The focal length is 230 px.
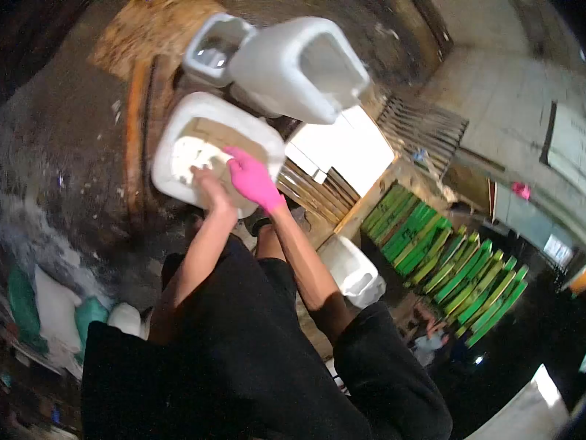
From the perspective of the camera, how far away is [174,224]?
3.916ft

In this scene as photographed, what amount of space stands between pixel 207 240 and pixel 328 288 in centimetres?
22.1

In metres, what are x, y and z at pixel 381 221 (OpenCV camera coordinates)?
(0.664, 0.013, 1.597)

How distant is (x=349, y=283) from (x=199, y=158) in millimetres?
1199

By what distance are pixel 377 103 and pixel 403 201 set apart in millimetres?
713

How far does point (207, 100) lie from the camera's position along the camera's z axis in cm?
34.4

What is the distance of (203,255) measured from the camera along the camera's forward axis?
352 millimetres

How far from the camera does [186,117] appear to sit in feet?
1.134

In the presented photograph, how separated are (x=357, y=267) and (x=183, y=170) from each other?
120.6cm

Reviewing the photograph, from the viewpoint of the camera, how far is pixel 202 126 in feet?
1.633

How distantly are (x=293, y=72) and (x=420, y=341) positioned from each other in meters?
4.461

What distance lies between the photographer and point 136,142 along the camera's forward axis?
491 millimetres

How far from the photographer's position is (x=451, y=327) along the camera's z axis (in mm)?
2381

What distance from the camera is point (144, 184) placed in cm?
55.8

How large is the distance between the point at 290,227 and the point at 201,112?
0.855ft

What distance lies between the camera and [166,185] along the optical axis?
0.385 metres

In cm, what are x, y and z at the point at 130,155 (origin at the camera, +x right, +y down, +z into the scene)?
(-46.2, -18.7, 50.3)

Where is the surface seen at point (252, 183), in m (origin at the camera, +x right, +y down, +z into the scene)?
(-0.072, -0.064, 0.393)
